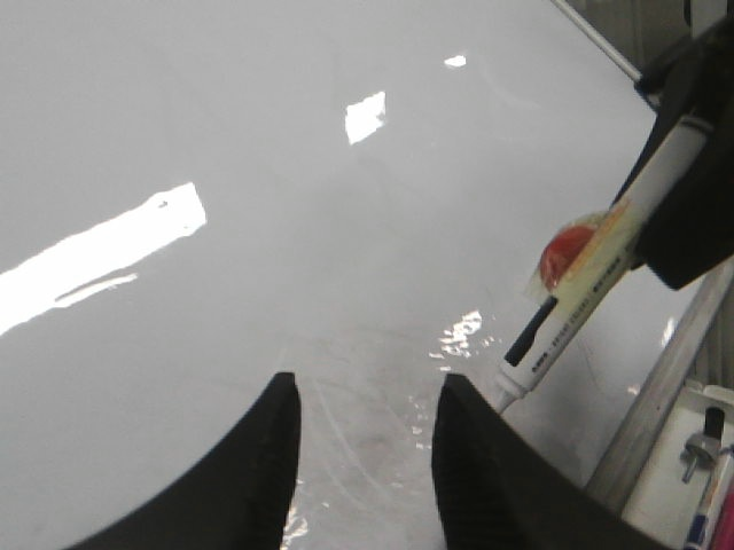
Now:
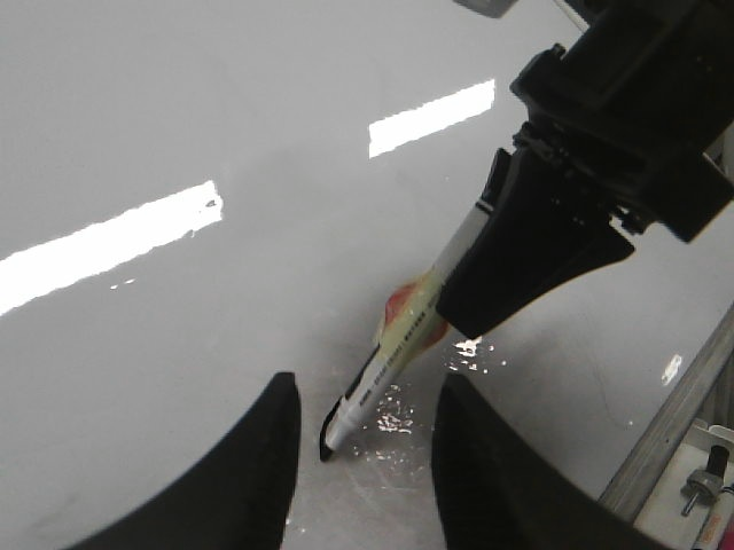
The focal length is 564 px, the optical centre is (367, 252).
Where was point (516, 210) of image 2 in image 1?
moved
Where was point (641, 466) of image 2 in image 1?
[634, 435]
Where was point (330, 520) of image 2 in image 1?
[316, 520]
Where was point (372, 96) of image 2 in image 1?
[333, 82]
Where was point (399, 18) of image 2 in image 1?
[356, 0]
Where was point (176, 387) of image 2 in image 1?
[142, 398]
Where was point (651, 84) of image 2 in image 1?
moved
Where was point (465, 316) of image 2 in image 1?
moved
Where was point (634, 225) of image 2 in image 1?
moved
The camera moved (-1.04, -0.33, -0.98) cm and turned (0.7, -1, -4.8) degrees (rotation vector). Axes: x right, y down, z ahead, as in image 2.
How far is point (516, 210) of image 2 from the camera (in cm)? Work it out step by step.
Same point in image 1: it moved, so can't triangulate
Depth by eye ≈ 21.2 cm
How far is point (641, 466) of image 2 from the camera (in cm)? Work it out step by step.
Same point in image 1: (634, 435)
Lens distortion: small
Without the rotation = (634, 435) rotated by (-0.7, 1, 4.8) degrees = (631, 467)
Parallax in x = 631 − 641 = -10 px
Pixels from centre = 631 − 367 = 264 px
Depth = (focal length × move right − pixels from centre × move ahead) / parallax = (564 × (-1.04) − 264 × (-0.98)) / (-10) = (-586.56 − (-258.72)) / (-10) = -327.84 / (-10) = 32.8 cm
